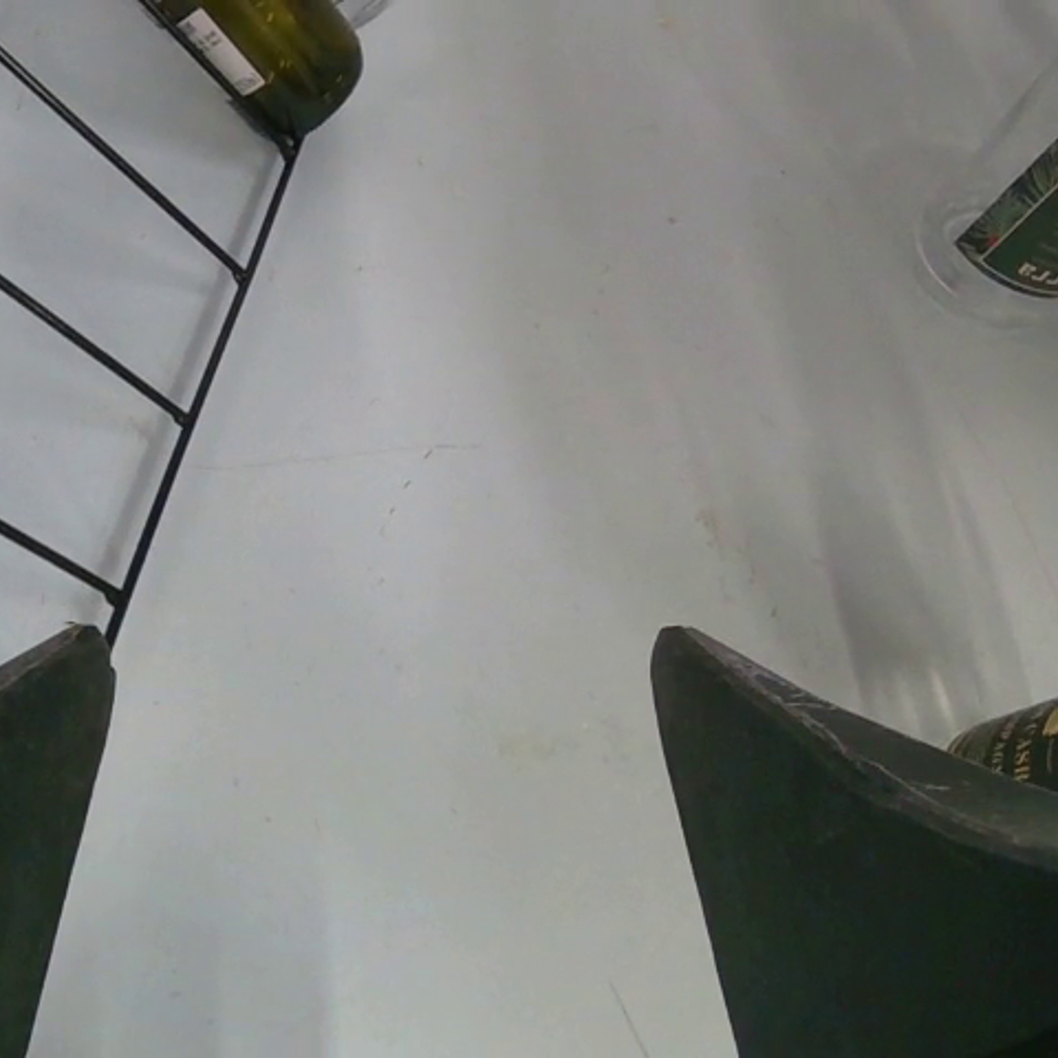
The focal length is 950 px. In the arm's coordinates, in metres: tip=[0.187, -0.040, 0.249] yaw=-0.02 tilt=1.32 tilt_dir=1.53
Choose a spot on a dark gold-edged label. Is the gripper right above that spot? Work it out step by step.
Dark gold-edged label: at (1032, 743)
Going straight down, the gripper lands at: (316, 842)
Gap right in the image ~ 0.254 m
Gap up in the image ~ 0.027 m
Image right, in the arm's axes = (cos(yaw), sin(yaw)) = (cos(-0.02), sin(-0.02)) = (1.000, -0.020)
Image up, in the arm's axes = (-sin(yaw), cos(yaw)) = (0.020, 1.000)
Move = gap right * image right + gap up * image up = 0.254 * (1.000, -0.020) + 0.027 * (0.020, 1.000) = (0.255, 0.022) m
Target = tip + move = (0.187, -0.040) + (0.255, 0.022) = (0.442, -0.018) m
Distance to move = sqrt(0.255**2 + 0.022**2) = 0.256 m
Lined up (within 0.02 m)? 0.256 >= 0.02, so no
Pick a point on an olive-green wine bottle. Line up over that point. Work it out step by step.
Olive-green wine bottle: at (281, 45)
Going straight down, the gripper lands at: (316, 842)
Gap right in the image ~ -0.031 m
Gap up in the image ~ 0.356 m
Image right, in the arm's axes = (cos(yaw), sin(yaw)) = (cos(-0.02), sin(-0.02)) = (1.000, -0.020)
Image up, in the arm's axes = (-sin(yaw), cos(yaw)) = (0.020, 1.000)
Move = gap right * image right + gap up * image up = -0.031 * (1.000, -0.020) + 0.356 * (0.020, 1.000) = (-0.024, 0.357) m
Target = tip + move = (0.187, -0.040) + (-0.024, 0.357) = (0.163, 0.317) m
Distance to move = sqrt((-0.024)**2 + 0.357**2) = 0.358 m
Lined up before the move (within 0.02 m)? 0.358 >= 0.02, so no
